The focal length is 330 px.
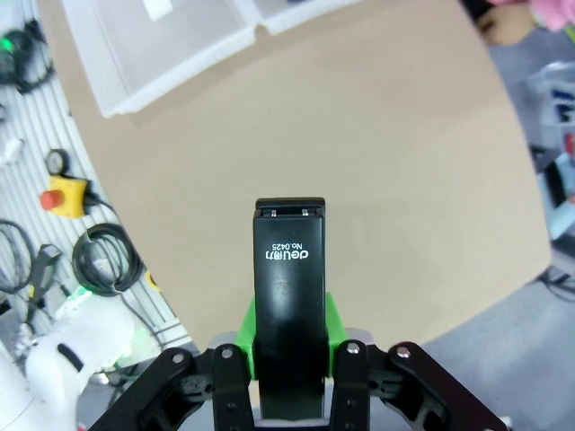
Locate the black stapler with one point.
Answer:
[287, 297]

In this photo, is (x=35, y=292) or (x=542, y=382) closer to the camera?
(x=35, y=292)

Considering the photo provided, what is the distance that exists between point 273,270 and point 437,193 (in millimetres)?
369

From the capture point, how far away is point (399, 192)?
416 mm

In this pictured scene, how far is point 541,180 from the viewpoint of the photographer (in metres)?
0.844

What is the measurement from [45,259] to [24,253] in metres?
0.121

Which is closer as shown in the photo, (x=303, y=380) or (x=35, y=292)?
(x=303, y=380)

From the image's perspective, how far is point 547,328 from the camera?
54.39 inches

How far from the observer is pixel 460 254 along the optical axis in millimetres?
430

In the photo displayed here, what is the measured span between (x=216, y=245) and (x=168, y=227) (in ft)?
0.242

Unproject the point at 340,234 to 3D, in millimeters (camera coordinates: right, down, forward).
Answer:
(71, 17, 431)

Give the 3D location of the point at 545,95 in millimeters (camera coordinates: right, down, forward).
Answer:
(1238, -606, 1126)

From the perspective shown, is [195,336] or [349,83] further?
[195,336]

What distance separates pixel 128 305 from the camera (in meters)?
0.596

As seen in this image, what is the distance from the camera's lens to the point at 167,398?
0.292 feet

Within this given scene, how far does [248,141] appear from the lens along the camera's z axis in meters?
0.410

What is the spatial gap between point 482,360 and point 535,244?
139.3 cm

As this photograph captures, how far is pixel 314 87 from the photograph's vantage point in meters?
0.391

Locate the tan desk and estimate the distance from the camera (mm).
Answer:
(359, 162), 409 mm
